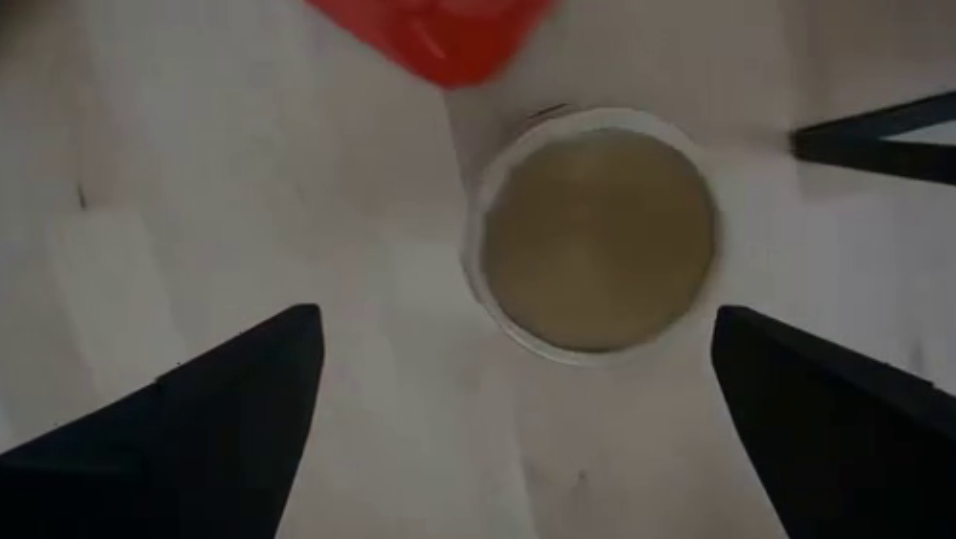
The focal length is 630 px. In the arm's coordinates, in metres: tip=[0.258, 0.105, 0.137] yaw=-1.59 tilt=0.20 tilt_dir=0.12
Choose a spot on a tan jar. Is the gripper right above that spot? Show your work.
Tan jar: pixel (594, 238)
Going straight down, the gripper lands at: (511, 276)
Offset right in the picture ≈ 0.019 m
Offset up in the picture ≈ 0.009 m
Picture right, in the arm's axes = (cos(yaw), sin(yaw)) = (cos(-1.59), sin(-1.59)) = (-0.019, -1.000)
Picture up, in the arm's axes = (-sin(yaw), cos(yaw)) = (1.000, -0.019)
Move = offset right * picture right + offset up * picture up = 0.019 * (-0.019, -1.000) + 0.009 * (1.000, -0.019) = (0.009, -0.019) m
Goal = tip + move = (0.258, 0.105) + (0.009, -0.019) = (0.267, 0.086) m
Length of the move = sqrt(0.009^2 + (-0.019)^2) = 0.021 m
Lined up (within 0.02 m)? 0.021 >= 0.02, so no
